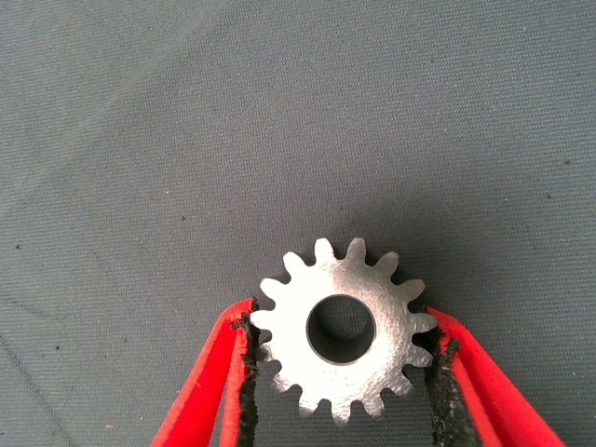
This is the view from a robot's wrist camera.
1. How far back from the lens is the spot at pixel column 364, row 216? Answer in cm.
Somewhere near 10.4 centimetres.
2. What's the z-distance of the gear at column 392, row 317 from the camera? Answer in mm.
82 millimetres, roughly.
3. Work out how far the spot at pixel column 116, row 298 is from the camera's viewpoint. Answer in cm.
About 11.3 centimetres from the camera.
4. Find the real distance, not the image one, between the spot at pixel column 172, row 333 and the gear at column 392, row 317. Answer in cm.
I get 6.7 centimetres.
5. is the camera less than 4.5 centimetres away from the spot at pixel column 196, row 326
no
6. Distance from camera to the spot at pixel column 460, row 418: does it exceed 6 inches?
no
